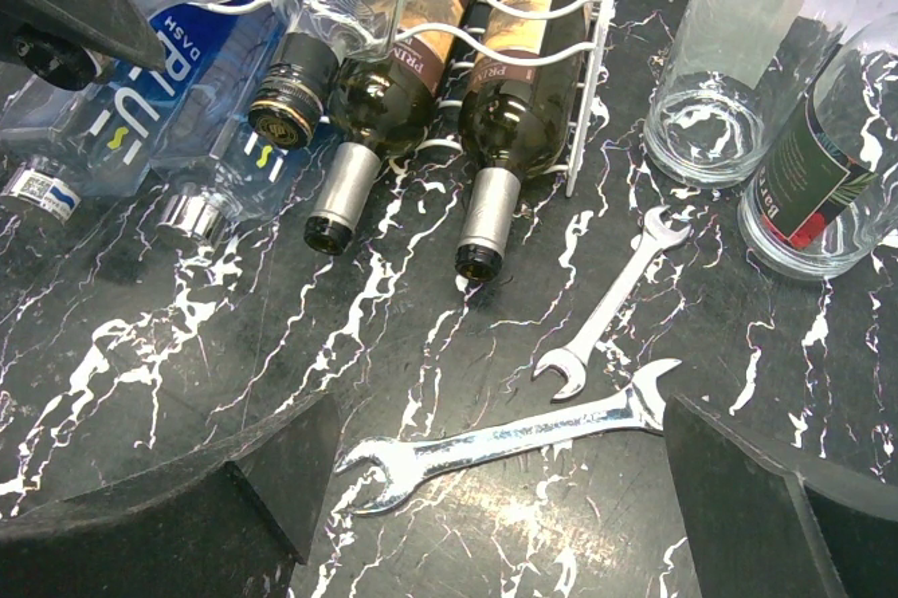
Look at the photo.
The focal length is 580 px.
**Question:** Robot, how far forward along the approach axis is the bottle at (x=517, y=107) from your fingertips? Answer in centimetres. A rough figure will do. Format: JSON
**Answer:** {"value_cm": 26}

**Question:** In gripper-forward terms, how far away is the ribbed black cap at (x=477, y=260) from the tips? Answer in centimetres. A rough figure will do. Format: JSON
**Answer:** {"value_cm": 17}

**Question:** Which side would I find the ribbed black cap at (x=477, y=260) on relative to my fingers, left or right? Format: JSON
**Answer:** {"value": "left"}

